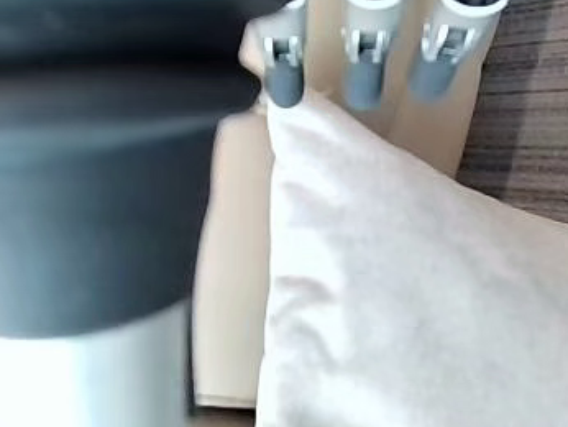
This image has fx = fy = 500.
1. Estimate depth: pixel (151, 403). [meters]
0.064 m
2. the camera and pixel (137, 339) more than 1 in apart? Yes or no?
Yes
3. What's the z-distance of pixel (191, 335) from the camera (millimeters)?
70 mm
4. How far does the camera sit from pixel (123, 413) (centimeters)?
6.2 cm
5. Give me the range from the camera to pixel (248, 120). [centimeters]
36.0 cm
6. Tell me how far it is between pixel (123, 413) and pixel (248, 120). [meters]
0.312 m
